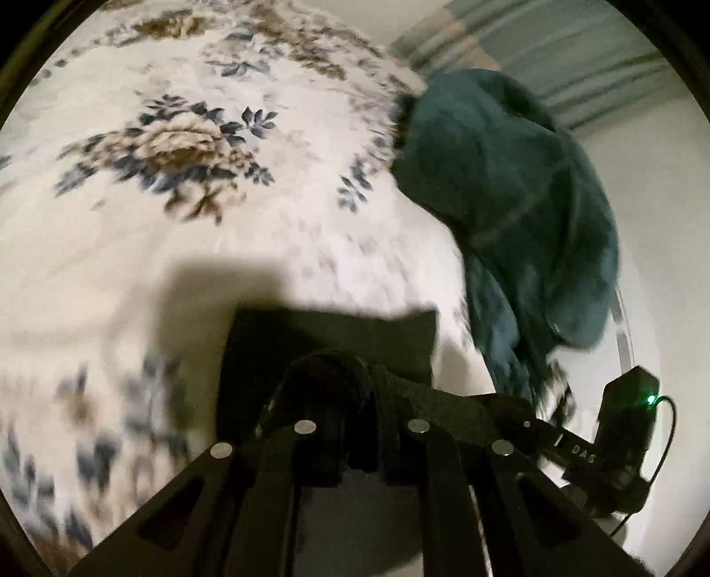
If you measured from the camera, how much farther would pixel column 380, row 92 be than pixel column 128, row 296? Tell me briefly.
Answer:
Pixel column 380, row 92 is 28.5 centimetres farther back.
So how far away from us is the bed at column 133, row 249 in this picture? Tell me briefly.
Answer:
Approximately 16.1 centimetres.
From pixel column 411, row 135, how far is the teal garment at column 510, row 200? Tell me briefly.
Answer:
Roughly 19.9 centimetres in a straight line.
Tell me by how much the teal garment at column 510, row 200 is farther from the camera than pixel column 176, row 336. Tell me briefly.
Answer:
Around 20.9 centimetres, I think.
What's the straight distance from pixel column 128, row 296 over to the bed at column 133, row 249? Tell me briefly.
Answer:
They're about 4.1 centimetres apart.
